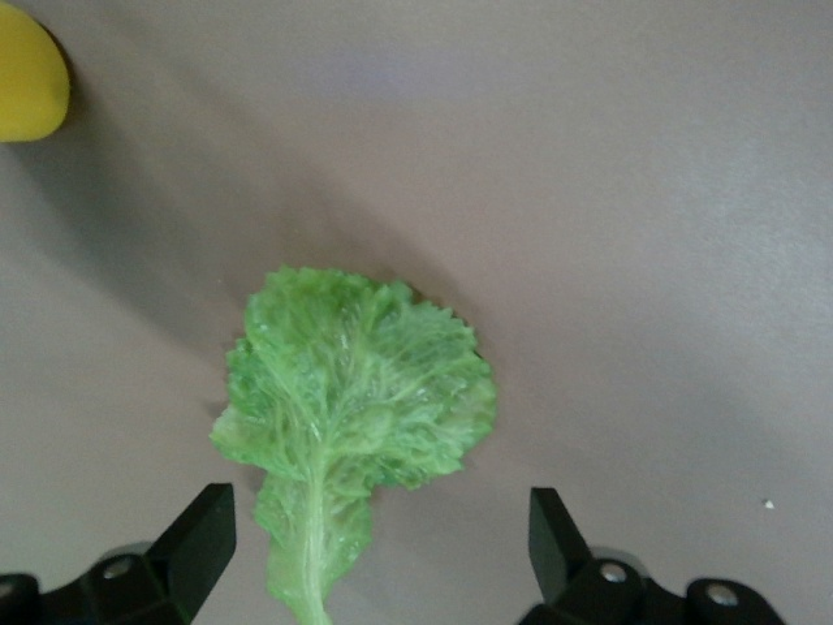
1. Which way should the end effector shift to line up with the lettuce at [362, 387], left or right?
Going by the photo, left.
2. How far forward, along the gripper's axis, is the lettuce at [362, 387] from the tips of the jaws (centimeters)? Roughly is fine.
4 centimeters from the fingertips.
